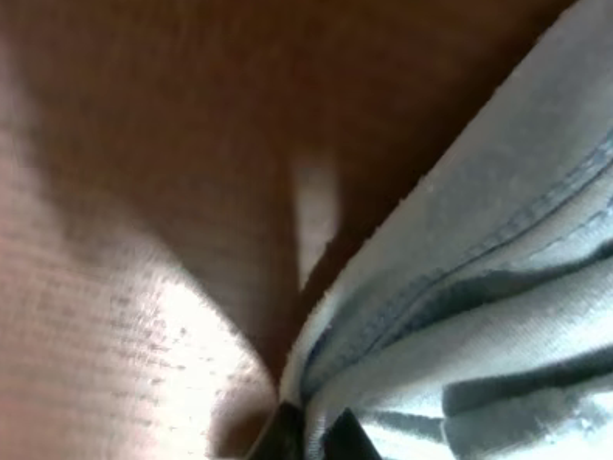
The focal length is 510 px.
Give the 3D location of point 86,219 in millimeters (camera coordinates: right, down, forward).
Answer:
(-30, -1, 69)

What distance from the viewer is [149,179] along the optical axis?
0.219ft

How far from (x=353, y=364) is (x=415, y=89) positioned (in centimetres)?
4.7

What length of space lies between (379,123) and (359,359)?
41 mm

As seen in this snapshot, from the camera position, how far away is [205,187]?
0.224ft

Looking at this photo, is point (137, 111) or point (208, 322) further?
point (208, 322)

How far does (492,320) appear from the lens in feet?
0.257

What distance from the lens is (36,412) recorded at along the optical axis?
0.301 feet

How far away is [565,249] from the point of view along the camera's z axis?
7.4 cm

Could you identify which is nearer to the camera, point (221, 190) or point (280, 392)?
point (221, 190)

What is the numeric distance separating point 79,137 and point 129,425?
0.059 metres

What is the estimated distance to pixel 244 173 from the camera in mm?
67

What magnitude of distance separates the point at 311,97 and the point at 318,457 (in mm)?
58

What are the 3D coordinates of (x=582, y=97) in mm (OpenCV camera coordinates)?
(34, -16, 62)

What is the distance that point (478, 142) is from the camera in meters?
0.066

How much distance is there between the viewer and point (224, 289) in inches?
3.09

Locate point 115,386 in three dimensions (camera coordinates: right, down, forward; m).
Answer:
(-0.034, 0.028, 0.089)

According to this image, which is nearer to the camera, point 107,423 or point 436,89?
point 436,89

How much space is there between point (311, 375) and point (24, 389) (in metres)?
0.051

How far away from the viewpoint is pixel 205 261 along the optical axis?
0.075 m

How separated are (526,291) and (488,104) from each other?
0.103ft
